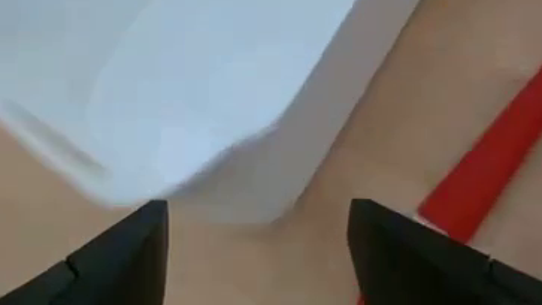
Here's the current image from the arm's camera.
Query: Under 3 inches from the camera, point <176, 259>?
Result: no
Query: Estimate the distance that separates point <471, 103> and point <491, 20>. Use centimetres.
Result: About 3.0 centimetres.
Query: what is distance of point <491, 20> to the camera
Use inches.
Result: Maybe 6.6 inches.
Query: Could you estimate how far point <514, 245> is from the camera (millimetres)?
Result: Roughly 145 millimetres from the viewpoint.
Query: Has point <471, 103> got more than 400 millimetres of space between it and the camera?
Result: no
